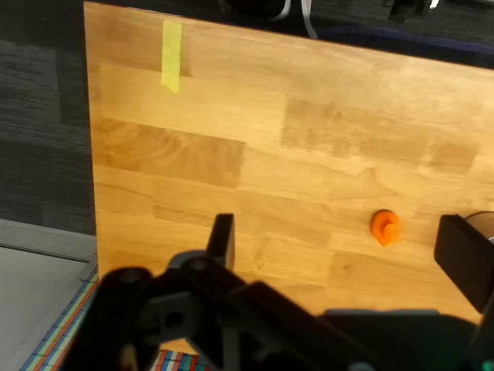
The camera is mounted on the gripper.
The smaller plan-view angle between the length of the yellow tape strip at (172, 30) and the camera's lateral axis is 82 deg.
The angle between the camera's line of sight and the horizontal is 64 deg.
